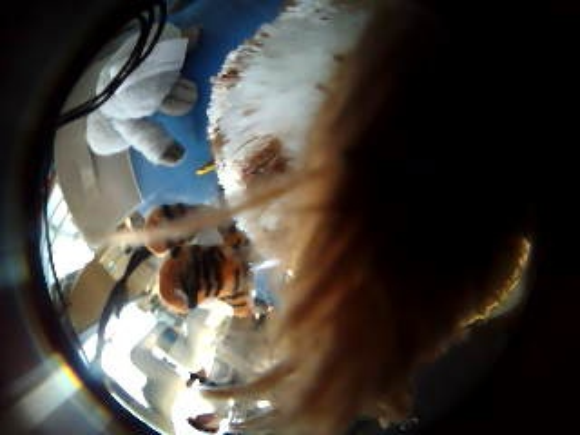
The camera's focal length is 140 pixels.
> I'm wondering how far the point seen at (200, 272) is from the spot at (203, 265). In cm, please. Leave out the unit.
0.5
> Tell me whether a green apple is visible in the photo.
No, there isn't one.
> what depth is the spot at (173, 267) at
In cm, please. Leave out the unit.
5.6
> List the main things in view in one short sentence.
Soft toys, including an orange one with black stripes, a grey one and a brown and white furry one up close, plus some dark cables and a blue surface.
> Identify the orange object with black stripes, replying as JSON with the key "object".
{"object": "striped plush toy"}
> Give me the depth of the point seen at (200, 272). In cm, please. Leave out the unit.
6.4
> Where along the depth axis is the spot at (203, 265), counting from the camera (cm)? Leave out the unit.
6.8
